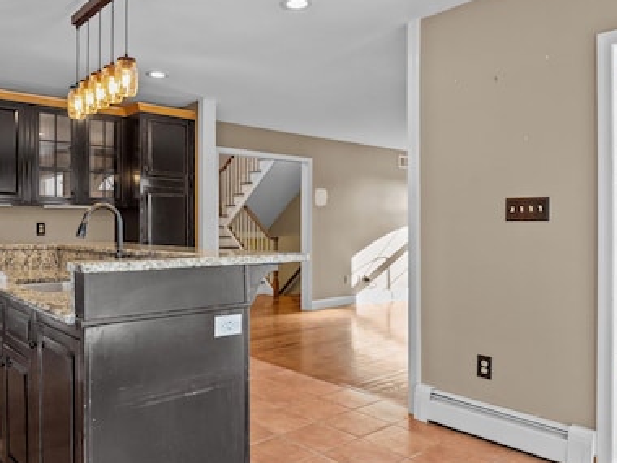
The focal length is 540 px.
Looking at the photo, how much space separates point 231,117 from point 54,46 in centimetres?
273

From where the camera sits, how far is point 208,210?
18.0 ft

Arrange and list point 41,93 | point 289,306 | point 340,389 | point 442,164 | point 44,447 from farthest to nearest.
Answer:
1. point 289,306
2. point 41,93
3. point 340,389
4. point 442,164
5. point 44,447

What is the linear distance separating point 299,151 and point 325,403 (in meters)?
4.34

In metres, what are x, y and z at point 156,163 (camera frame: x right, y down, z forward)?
(-1.50, -0.67, 5.15)

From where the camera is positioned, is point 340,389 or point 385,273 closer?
point 340,389

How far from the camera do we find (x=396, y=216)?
899 cm

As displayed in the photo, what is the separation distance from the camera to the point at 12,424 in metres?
2.23

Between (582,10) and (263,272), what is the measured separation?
81.0 inches

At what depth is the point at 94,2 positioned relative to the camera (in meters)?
2.55

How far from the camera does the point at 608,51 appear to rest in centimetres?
269

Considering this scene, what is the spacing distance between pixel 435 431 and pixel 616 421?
90 cm

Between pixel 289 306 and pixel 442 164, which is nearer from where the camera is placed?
pixel 442 164

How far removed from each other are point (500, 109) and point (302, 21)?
1324mm

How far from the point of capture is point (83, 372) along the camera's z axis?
1622 mm

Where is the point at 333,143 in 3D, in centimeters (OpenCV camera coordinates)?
(34, -127, 785)

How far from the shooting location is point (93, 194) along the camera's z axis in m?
4.94

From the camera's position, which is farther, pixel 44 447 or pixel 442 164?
pixel 442 164

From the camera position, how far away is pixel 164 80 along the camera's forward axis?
465cm

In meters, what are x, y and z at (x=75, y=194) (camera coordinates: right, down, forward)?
(-2.19, -0.35, 4.82)

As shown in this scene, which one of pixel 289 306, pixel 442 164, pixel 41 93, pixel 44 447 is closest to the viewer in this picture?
pixel 44 447

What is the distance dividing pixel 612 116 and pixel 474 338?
1330 mm

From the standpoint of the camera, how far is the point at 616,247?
107 inches
